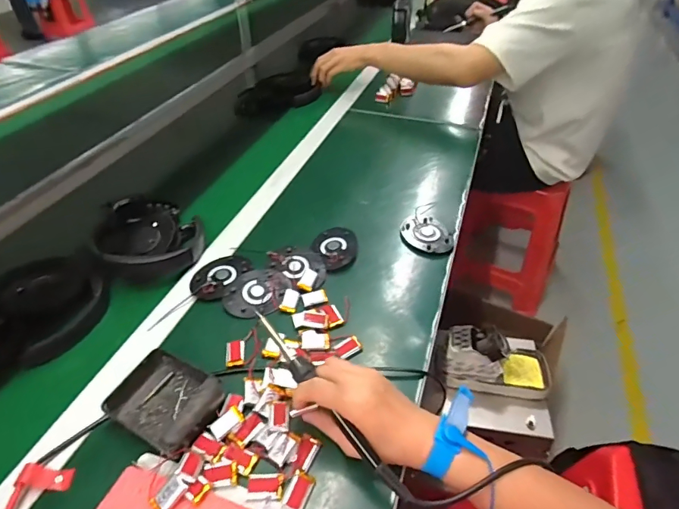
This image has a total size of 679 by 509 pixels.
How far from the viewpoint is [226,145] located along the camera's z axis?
1.399 metres

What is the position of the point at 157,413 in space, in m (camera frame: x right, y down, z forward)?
(-0.184, 0.160, 0.437)

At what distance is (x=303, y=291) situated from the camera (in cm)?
55.6

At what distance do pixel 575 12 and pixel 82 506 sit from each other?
114.7cm

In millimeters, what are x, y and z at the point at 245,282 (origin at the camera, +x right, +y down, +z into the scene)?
(-122, 36, 563)

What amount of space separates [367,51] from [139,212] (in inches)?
25.55

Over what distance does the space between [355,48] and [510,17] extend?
400 millimetres

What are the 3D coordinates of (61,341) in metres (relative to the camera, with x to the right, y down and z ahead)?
(-0.322, 0.101, 0.500)

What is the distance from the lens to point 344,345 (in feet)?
1.627

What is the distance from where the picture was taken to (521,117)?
1.142m

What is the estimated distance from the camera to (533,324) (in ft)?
3.716

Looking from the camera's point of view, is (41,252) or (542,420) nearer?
(542,420)

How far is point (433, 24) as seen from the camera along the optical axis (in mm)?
1527

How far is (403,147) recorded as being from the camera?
874 mm

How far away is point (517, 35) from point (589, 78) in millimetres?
214

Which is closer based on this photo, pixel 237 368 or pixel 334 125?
pixel 237 368

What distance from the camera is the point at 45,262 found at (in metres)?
0.557

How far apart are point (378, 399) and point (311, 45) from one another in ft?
3.956

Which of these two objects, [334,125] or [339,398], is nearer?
[339,398]

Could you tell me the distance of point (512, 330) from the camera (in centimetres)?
113.8

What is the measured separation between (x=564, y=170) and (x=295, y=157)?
808mm

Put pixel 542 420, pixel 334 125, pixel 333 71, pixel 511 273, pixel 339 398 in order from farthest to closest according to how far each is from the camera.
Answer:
1. pixel 511 273
2. pixel 333 71
3. pixel 334 125
4. pixel 542 420
5. pixel 339 398

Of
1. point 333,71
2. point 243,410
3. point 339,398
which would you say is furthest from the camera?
point 333,71
